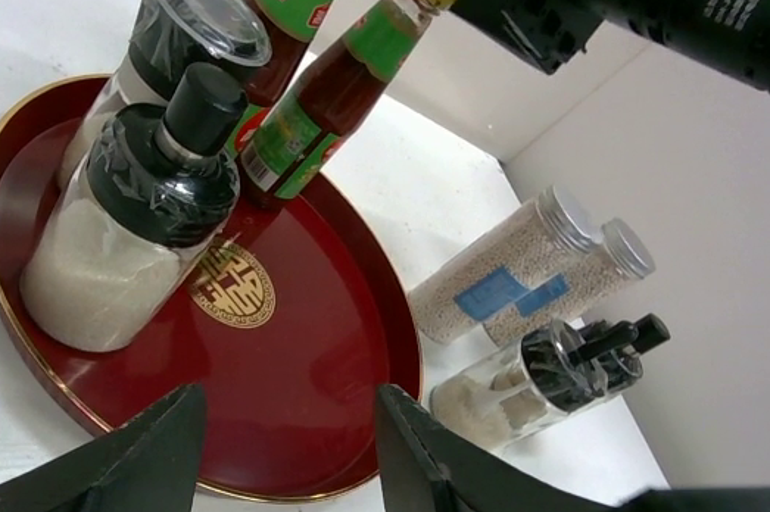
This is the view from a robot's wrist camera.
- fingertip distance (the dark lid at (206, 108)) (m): 0.111
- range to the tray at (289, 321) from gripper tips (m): 0.238
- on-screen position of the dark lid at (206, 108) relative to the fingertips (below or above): above
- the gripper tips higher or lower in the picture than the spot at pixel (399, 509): higher
